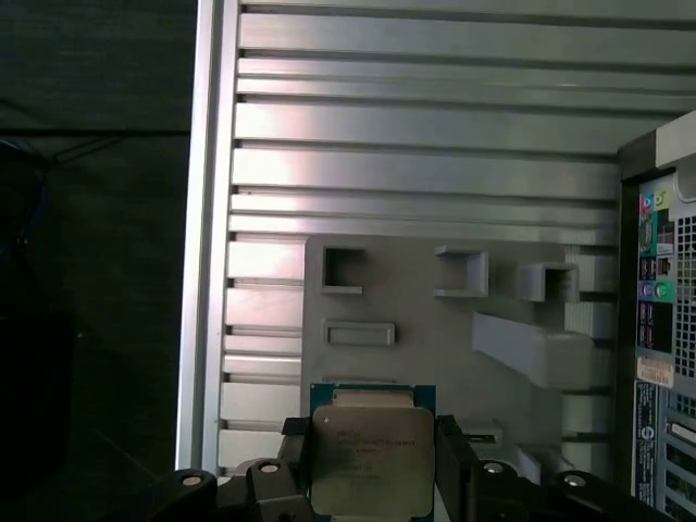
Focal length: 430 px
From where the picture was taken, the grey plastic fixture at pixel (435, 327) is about 35.8 cm away.
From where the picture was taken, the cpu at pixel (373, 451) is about 15.0 cm away.
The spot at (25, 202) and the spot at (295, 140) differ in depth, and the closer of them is the spot at (295, 140).
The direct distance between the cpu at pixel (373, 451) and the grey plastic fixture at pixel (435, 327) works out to 21.9 cm.
